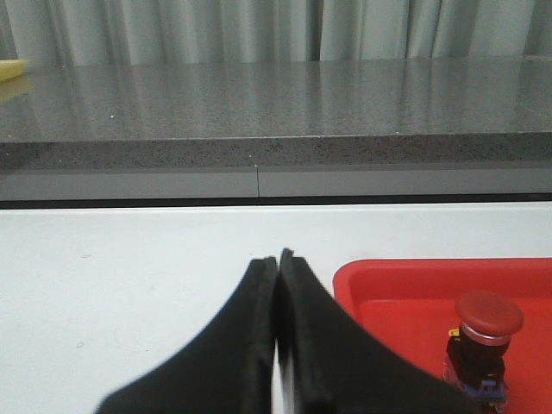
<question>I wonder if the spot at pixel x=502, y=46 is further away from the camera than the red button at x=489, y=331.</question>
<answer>yes</answer>
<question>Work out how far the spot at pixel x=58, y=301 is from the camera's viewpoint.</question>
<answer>Looks like 40.1 cm.</answer>
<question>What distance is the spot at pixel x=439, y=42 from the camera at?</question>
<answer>About 108.0 cm from the camera.</answer>
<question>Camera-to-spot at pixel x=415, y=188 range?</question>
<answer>About 55.8 cm.</answer>
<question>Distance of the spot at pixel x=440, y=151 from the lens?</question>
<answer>About 52.1 cm.</answer>
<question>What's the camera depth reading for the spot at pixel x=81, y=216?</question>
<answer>About 55.4 cm.</answer>
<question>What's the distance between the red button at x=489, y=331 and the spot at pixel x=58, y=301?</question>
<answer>Looks like 36.4 cm.</answer>
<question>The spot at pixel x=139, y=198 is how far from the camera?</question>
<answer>Maybe 58.4 cm.</answer>
